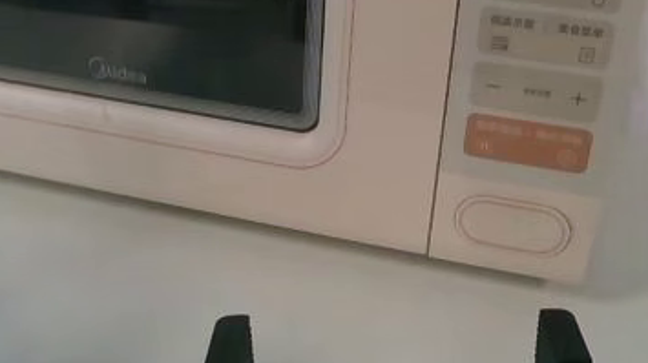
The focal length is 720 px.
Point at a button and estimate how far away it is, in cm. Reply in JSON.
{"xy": [517, 225], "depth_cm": 36.1}
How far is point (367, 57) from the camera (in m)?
0.348
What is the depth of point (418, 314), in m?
0.356
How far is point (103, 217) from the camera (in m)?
0.410
